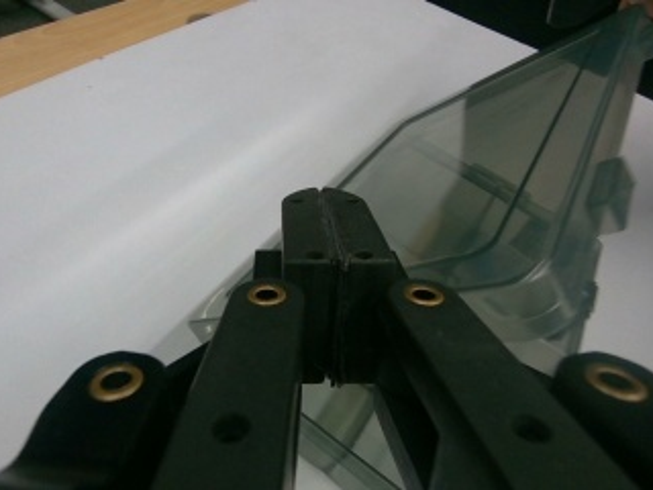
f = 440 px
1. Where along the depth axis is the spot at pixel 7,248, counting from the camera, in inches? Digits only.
8.4
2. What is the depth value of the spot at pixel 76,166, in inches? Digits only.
10.2
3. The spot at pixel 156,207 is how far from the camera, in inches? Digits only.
10.1
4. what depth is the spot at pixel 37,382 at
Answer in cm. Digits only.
17.8
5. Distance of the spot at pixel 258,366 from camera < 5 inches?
Yes.
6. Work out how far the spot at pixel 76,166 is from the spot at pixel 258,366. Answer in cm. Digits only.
25.4
